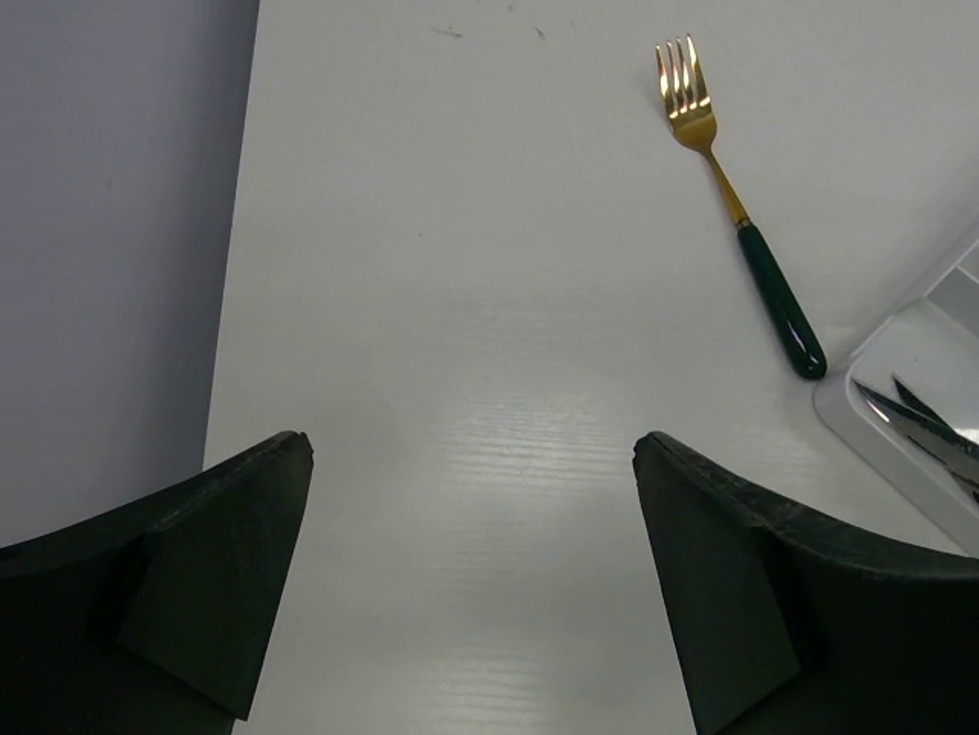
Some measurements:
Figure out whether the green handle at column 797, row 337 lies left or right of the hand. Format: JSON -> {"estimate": "right"}
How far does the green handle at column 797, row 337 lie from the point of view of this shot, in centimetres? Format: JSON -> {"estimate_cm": 29}
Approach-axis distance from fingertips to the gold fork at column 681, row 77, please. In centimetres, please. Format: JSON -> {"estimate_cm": 25}
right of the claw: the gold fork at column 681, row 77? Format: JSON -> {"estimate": true}
